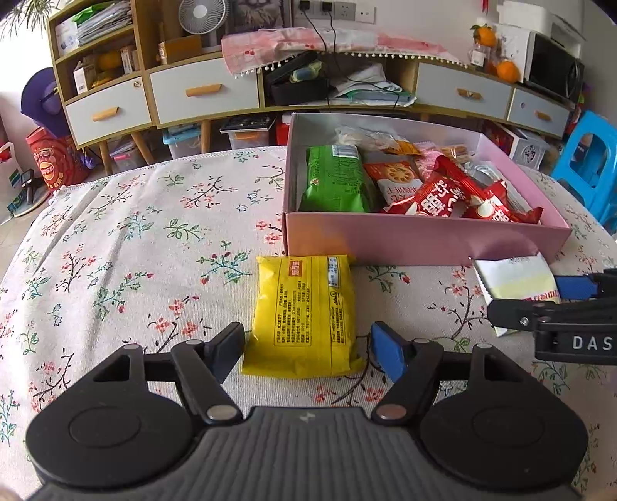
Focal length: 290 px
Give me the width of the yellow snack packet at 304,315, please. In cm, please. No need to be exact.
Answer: About 5 cm across.
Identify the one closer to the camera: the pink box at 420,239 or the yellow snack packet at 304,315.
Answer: The yellow snack packet is closer to the camera.
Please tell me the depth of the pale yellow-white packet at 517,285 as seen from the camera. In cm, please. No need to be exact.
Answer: About 17 cm from the camera.
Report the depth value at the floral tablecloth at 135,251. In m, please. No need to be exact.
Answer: I'd estimate 0.21 m.
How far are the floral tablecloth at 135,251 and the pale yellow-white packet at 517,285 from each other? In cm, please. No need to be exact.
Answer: I get 30 cm.
